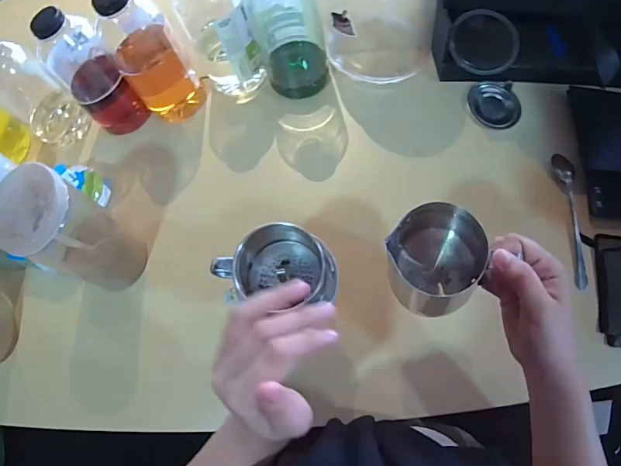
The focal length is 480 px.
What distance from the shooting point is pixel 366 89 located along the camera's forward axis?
0.63 m

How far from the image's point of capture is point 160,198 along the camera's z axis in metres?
0.61

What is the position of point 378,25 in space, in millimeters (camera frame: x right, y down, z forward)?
(100, -301, 641)

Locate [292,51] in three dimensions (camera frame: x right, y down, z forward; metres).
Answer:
(-0.021, -0.240, 0.596)

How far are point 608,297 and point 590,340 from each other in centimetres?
5.9

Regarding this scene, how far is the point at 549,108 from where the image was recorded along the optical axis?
0.57 meters

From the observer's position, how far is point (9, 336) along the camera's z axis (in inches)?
22.47

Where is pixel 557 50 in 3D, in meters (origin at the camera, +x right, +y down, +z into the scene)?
(0.359, -0.272, 0.591)

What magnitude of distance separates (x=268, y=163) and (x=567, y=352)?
1.367ft

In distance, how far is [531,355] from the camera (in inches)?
12.99

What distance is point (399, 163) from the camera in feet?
1.92

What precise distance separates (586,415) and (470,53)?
50.2 cm

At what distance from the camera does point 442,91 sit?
653mm

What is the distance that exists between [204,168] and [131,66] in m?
0.17

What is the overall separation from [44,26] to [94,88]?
14.6cm

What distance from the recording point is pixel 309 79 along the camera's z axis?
60.1 centimetres

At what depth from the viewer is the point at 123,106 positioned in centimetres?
61.7
